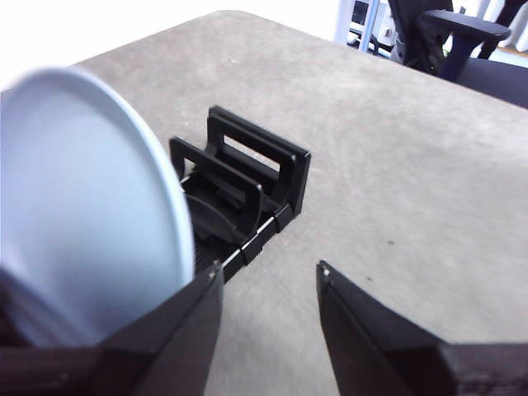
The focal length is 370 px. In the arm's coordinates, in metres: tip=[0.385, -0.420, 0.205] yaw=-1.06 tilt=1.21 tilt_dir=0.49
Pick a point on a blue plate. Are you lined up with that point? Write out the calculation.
Blue plate: pixel (83, 207)
Spot straight below the gripper: below the picture
Error right in the picture ~ -0.113 m
Error up in the picture ~ 0.092 m
Picture right, in the arm's axes = (cos(yaw), sin(yaw)) = (cos(-1.06), sin(-1.06)) = (0.489, -0.872)
Picture up, in the arm's axes = (-sin(yaw), cos(yaw)) = (0.872, 0.489)
Move = error right * picture right + error up * picture up = -0.113 * (0.489, -0.872) + 0.092 * (0.872, 0.489) = (0.025, 0.144) m
Target = tip + move = (0.385, -0.420) + (0.025, 0.144) = (0.410, -0.276) m
Distance to move = sqrt(0.025**2 + 0.144**2) = 0.146 m
Lined up (within 0.02 m)? 0.146 >= 0.02, so no
